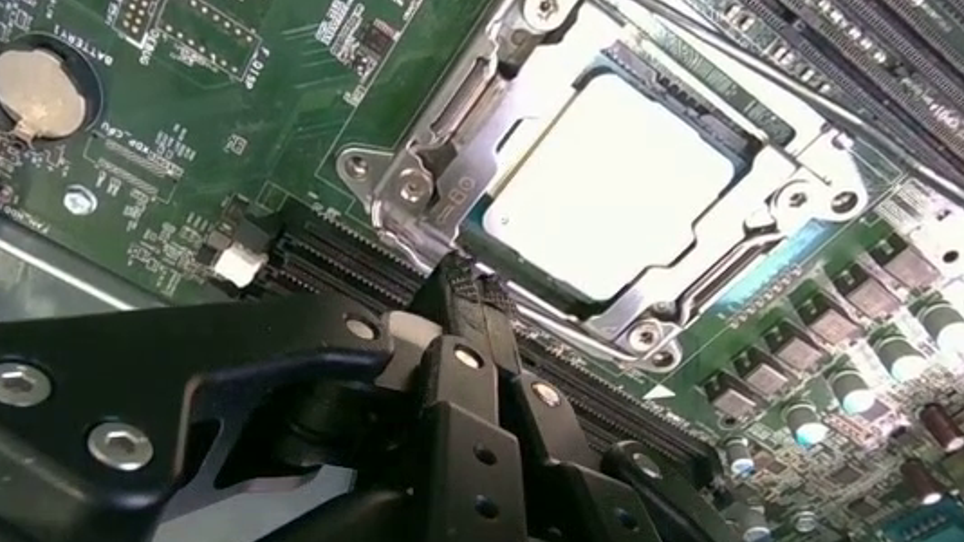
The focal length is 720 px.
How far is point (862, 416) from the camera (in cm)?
19.6
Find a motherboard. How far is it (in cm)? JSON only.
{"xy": [226, 28], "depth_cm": 14.7}
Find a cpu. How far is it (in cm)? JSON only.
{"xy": [612, 185], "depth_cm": 15.3}
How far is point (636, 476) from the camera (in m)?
0.112
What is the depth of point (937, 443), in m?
0.199
